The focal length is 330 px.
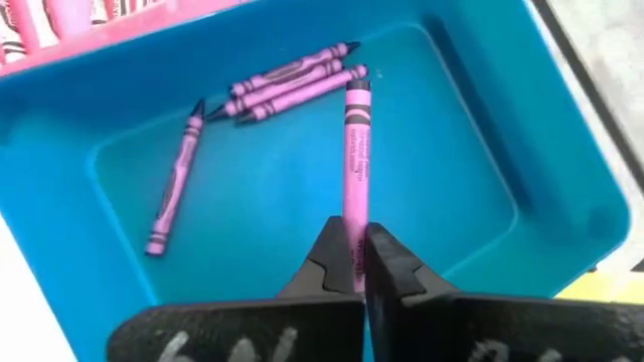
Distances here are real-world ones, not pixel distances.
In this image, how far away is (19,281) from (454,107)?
0.298 meters

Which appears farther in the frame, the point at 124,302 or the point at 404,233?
the point at 404,233

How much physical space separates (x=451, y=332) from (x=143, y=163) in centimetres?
19.8

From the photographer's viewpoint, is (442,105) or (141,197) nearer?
(141,197)

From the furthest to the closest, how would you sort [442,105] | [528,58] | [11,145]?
[442,105] → [528,58] → [11,145]

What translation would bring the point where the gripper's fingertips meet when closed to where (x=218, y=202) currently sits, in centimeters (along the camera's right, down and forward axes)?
(-7.5, -0.6, 9.2)

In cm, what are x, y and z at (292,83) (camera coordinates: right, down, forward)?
(-2.0, -6.2, 20.7)

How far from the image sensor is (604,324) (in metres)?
0.037

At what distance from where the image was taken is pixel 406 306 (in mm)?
60

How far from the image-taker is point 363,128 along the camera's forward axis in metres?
0.104

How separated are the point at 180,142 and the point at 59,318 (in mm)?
103

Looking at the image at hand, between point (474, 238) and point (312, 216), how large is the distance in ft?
0.384

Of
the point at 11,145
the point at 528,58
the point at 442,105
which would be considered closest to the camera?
the point at 11,145

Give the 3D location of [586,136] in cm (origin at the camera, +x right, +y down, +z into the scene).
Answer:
(14.5, -2.5, 17.9)

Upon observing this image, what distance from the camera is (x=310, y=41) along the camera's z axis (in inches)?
8.16

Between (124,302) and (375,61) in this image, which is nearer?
(124,302)

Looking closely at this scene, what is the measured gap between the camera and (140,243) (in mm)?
188

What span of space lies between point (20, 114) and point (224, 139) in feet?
0.314

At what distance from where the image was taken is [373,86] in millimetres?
231

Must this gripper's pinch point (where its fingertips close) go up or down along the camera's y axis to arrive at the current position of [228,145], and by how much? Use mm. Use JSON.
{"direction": "up", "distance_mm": 42}

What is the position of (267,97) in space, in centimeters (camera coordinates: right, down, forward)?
(-3.5, -5.3, 20.2)

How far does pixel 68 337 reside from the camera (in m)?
0.133

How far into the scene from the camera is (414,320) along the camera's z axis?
0.057 m

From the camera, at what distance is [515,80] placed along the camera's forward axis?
0.657 feet

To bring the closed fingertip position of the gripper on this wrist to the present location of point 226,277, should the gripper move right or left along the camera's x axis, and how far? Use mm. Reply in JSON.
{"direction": "left", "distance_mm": 69}

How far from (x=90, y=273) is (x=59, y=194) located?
1.68 inches

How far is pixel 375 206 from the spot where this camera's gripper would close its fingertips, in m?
0.115
